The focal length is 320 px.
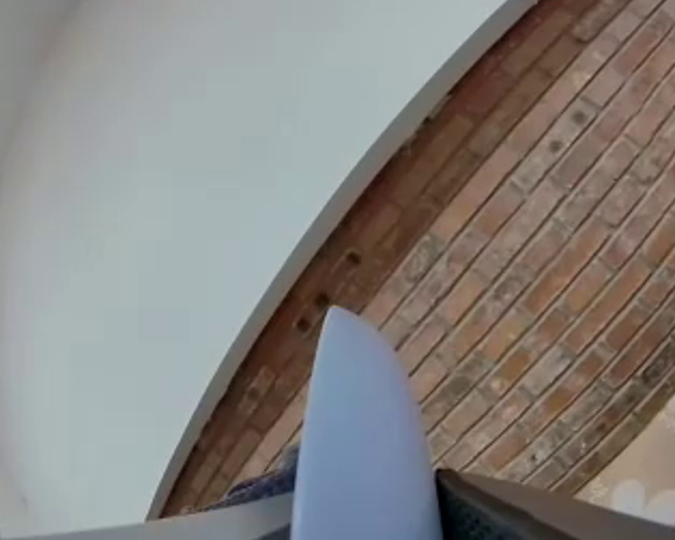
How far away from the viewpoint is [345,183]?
59.7cm

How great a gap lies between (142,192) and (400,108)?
2.108 feet

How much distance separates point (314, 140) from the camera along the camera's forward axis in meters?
0.606

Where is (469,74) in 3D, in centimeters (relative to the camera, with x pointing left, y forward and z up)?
(-27.3, 63.9, 44.8)

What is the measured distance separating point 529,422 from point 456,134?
653 millimetres

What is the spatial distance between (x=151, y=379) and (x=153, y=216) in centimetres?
40.8

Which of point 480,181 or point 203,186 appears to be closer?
point 480,181

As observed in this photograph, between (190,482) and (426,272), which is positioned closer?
(426,272)

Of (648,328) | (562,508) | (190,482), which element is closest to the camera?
(562,508)

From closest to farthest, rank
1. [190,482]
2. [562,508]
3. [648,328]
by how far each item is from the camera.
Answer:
[562,508]
[648,328]
[190,482]

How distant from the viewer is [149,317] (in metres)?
0.788

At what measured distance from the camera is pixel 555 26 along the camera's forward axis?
1.834 ft

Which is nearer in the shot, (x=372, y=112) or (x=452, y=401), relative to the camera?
(x=372, y=112)

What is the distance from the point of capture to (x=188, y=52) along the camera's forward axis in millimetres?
742

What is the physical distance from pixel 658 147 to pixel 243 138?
0.880 m

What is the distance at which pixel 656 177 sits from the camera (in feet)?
1.542

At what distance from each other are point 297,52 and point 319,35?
0.180 feet

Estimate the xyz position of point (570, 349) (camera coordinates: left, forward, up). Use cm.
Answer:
(-47.1, 53.9, -15.9)

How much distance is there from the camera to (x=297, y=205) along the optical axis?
620 millimetres

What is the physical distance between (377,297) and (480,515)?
2.142 feet

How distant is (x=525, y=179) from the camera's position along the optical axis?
59.1 centimetres

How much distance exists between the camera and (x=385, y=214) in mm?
710

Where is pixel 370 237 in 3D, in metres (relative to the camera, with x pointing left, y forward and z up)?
(-0.072, 0.724, 0.072)
